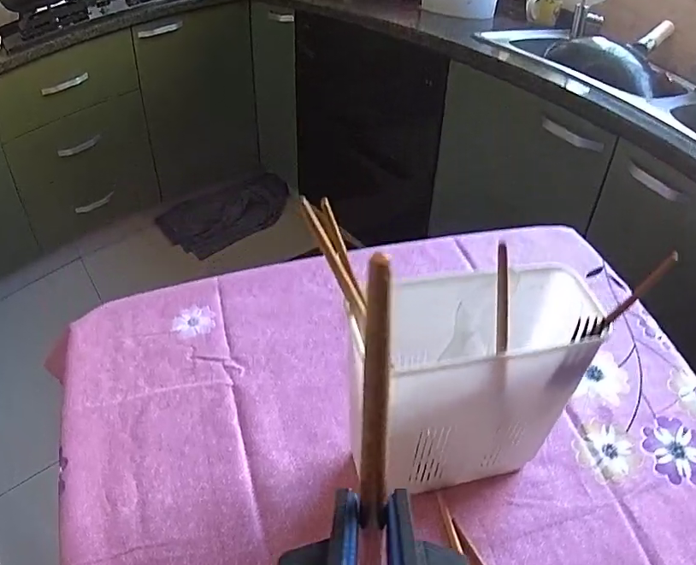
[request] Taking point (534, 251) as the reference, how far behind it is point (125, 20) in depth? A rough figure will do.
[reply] by 76 centimetres
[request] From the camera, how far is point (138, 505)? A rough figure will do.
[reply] Looks like 35 centimetres.
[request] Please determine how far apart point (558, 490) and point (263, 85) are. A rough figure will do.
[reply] I get 166 centimetres.
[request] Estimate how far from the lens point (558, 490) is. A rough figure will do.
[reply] Looks like 36 centimetres.
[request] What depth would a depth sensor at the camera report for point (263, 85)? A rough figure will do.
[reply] I'd estimate 171 centimetres.
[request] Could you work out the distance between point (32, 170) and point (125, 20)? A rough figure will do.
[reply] It's about 54 centimetres.
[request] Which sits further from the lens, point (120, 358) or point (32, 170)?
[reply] The farther one is point (32, 170).
